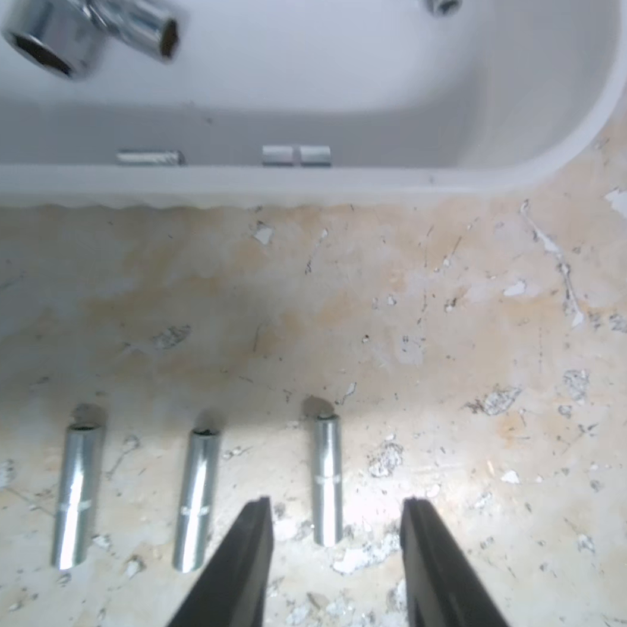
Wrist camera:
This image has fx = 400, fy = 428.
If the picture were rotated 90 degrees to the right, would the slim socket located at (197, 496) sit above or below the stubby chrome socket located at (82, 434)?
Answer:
Below
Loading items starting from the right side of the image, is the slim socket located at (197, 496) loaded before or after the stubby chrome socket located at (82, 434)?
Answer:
Before
